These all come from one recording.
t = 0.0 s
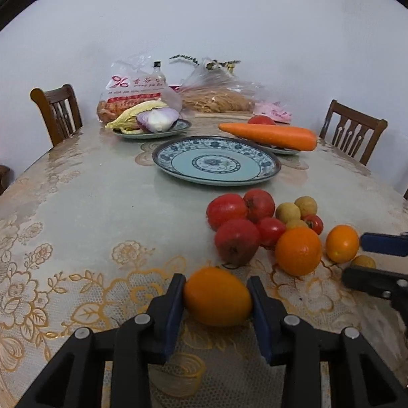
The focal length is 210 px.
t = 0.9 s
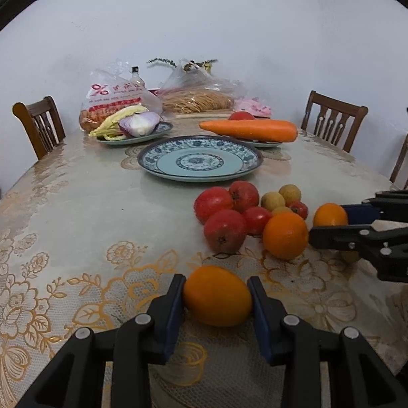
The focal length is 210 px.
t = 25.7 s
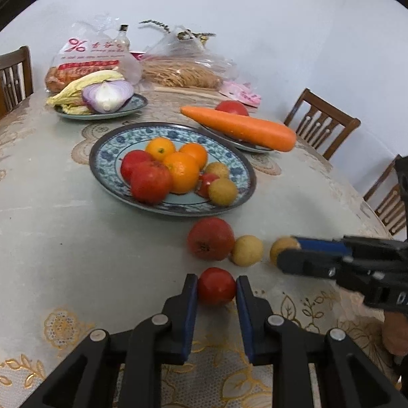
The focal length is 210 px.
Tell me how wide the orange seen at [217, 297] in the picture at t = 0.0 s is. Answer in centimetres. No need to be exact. That'd be about 3 cm.
